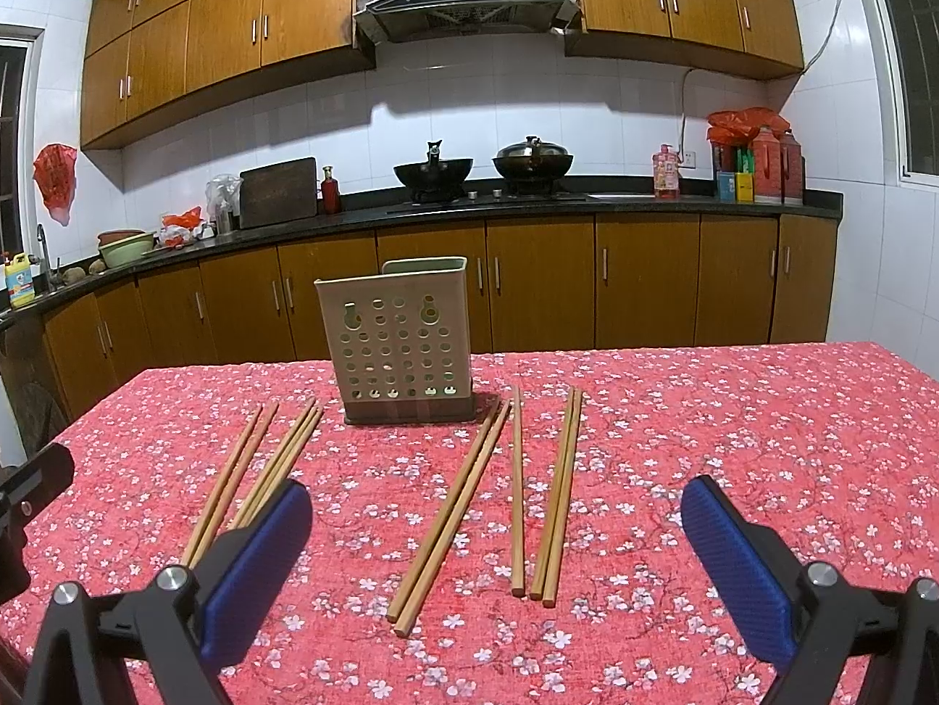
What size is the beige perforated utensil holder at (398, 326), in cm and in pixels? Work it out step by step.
True size ≈ 15.6 cm
Edges: (390, 261), (398, 421)
Size in the image = √((398 - 390)² + (421 - 261)²) = 160 px
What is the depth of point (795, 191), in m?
1.65
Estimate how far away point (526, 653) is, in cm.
19.0
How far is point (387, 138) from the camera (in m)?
1.84
